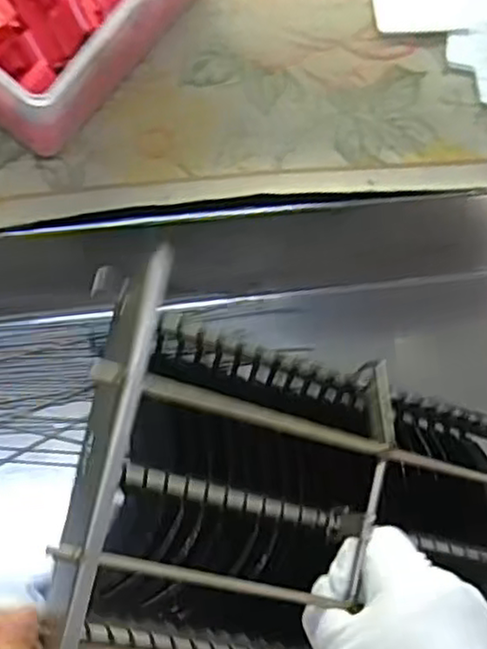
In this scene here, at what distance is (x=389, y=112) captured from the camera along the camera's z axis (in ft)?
1.559

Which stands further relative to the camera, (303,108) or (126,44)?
(303,108)

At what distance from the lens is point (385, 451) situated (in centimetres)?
38.1

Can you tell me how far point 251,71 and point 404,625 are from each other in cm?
33.3

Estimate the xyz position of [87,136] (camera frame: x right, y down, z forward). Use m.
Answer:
(-0.094, -0.106, 0.430)

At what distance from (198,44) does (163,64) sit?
0.084ft

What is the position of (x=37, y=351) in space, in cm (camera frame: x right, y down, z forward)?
(-15.9, 2.2, 52.3)

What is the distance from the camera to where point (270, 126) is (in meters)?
0.457

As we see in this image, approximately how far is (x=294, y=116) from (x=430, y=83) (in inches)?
3.56

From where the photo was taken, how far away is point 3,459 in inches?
19.53

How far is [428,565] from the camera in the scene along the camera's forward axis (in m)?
0.353

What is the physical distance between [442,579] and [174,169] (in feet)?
0.900

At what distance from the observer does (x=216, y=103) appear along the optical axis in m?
0.453

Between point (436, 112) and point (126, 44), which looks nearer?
point (126, 44)

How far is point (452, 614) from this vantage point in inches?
13.13

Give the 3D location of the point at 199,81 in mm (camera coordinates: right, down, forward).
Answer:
(-30, -139, 454)

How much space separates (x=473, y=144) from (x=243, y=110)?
14.5cm

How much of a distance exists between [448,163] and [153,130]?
0.595 feet

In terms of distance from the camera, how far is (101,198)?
16.40 inches

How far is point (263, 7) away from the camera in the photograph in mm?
479
